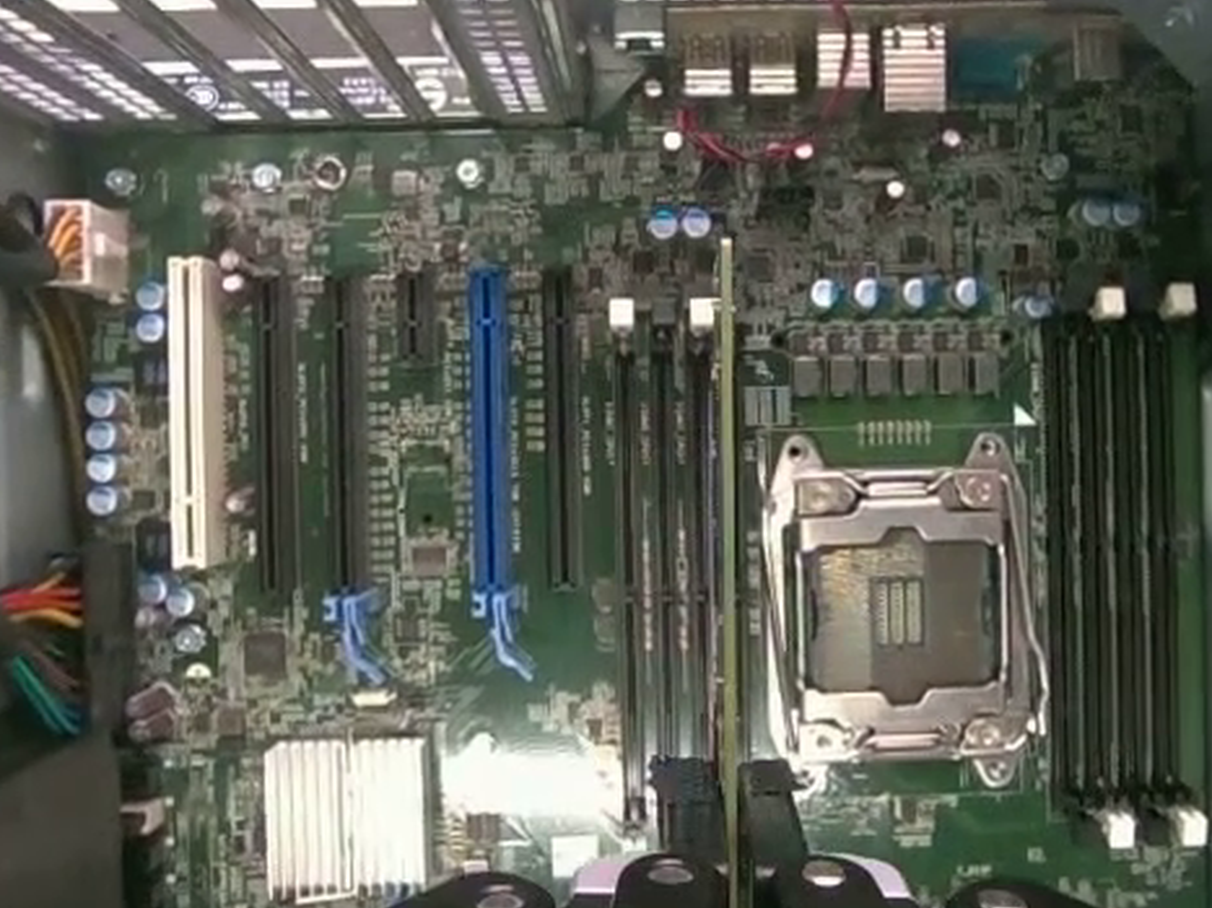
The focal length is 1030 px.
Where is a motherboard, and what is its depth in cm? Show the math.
Position in the image: (432, 369)
Edge pixels: (100, 525), (1195, 487)
Size in the image = sqrt((1195 - 100)**2 + (525 - 487)**2) = 1096 px
Real size ~ 31.7 cm
Distance = focal length * real size / size in the image = 1030 * 31.7 / 1096 = 29.8 cm
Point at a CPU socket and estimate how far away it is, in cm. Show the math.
Position in the image: (899, 634)
Edge pixels: (904, 468), (904, 758)
Size in the image = 758 - 468 = 290 px
Real size ~ 8.3 cm
Distance = focal length * real size / size in the image = 1030 * 8.3 / 290 = 29.5 cm
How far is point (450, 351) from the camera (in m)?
0.294
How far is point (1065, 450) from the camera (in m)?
0.294
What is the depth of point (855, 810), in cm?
29.4
